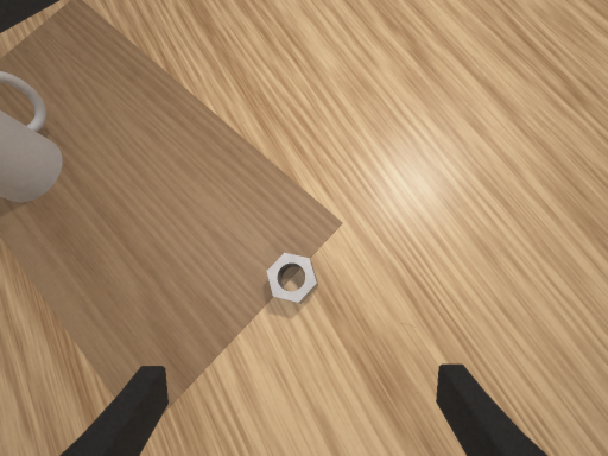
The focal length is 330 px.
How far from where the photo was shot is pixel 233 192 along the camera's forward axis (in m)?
0.327

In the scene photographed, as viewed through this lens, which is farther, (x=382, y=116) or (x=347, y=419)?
(x=382, y=116)

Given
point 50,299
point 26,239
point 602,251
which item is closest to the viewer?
point 602,251

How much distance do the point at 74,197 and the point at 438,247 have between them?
374 millimetres

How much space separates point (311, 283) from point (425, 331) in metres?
0.104

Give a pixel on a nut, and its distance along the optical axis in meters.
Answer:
(283, 267), 0.285 meters

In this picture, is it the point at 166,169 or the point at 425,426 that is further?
the point at 166,169

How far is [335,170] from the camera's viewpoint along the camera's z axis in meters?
0.322

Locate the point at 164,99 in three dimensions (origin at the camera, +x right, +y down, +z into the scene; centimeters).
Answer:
(-15.8, -14.6, 36.9)

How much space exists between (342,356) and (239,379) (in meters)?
0.091

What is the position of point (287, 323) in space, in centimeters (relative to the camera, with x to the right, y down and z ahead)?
(-1.4, 8.5, 28.8)

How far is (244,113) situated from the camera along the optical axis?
353mm

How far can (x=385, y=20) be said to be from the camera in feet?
1.188

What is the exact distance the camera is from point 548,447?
24.1 centimetres

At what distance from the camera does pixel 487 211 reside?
0.293 meters

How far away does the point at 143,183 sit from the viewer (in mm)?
343

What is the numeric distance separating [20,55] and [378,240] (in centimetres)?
50.3

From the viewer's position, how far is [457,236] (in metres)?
0.290
